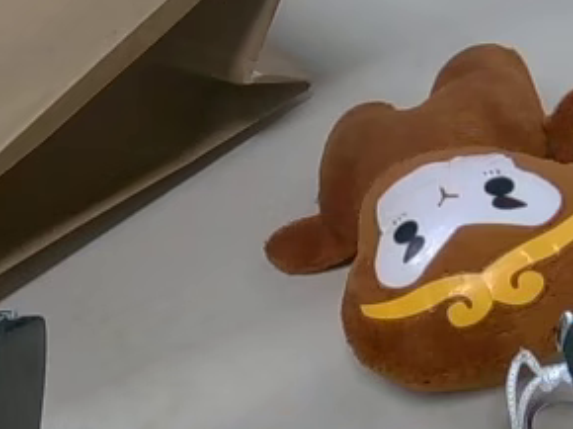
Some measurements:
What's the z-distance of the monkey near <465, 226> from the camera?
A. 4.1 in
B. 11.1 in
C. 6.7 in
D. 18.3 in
C
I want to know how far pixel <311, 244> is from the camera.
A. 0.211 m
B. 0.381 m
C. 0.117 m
A
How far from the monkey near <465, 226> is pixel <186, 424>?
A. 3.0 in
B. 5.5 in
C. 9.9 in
A
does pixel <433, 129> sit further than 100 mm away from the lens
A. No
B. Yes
B
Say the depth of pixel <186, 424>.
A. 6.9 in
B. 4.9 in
A
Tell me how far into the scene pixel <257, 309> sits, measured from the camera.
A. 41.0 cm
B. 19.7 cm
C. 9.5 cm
B
